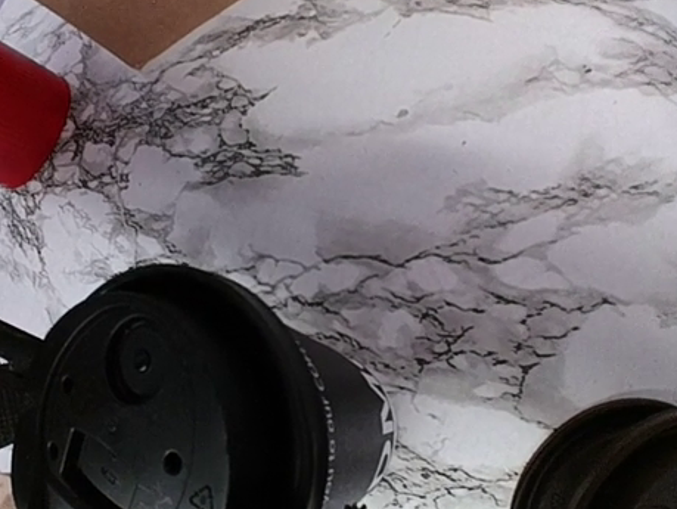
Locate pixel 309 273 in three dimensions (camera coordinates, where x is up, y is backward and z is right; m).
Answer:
(-0.009, -0.227, -0.013)

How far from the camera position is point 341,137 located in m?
0.24

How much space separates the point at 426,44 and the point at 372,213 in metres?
0.09

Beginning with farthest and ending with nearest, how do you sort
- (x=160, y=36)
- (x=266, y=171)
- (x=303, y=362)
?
(x=160, y=36)
(x=266, y=171)
(x=303, y=362)

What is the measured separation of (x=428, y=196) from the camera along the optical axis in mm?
215

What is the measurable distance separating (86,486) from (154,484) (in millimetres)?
24

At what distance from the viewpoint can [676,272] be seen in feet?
0.54

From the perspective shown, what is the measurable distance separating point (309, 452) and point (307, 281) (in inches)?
5.23

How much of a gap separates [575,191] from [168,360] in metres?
0.17

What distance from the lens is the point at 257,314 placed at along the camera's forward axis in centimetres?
10.5

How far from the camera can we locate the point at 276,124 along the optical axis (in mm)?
258

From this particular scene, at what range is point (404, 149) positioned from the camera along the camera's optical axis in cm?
22.5

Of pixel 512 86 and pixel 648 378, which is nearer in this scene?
pixel 648 378

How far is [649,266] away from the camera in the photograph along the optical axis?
17.1 centimetres

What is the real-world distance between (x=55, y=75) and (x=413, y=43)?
0.960ft

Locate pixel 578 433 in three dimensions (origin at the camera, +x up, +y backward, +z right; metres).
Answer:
(-0.061, -0.159, 0.086)

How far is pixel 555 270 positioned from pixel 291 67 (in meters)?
0.17

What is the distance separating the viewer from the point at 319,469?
0.318 ft

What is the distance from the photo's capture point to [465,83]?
22.1cm

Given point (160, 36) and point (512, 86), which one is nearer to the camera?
point (512, 86)

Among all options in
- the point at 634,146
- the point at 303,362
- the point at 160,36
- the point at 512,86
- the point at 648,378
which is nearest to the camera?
the point at 303,362

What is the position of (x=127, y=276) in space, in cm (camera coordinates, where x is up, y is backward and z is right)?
(-0.5, -12.0, -5.3)
